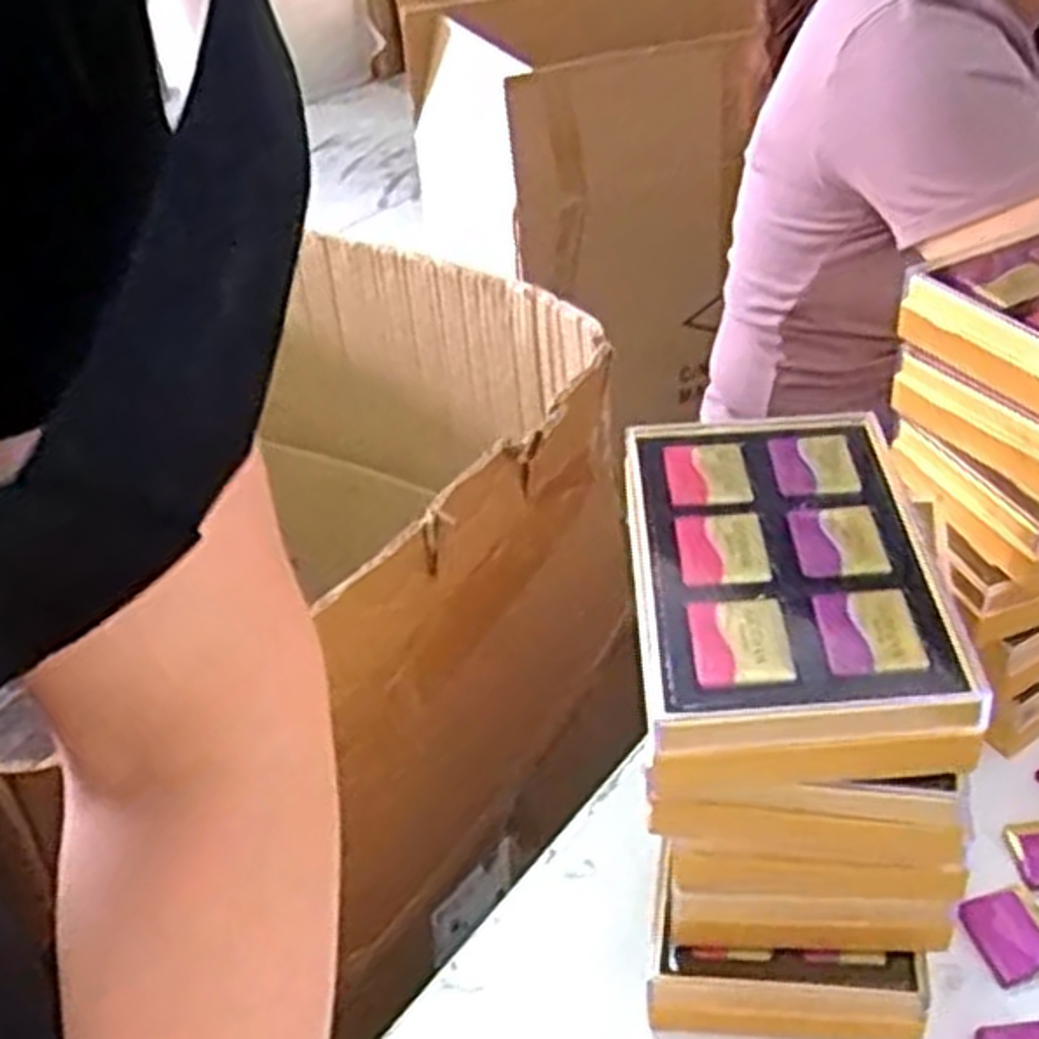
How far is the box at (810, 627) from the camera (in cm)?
42.8
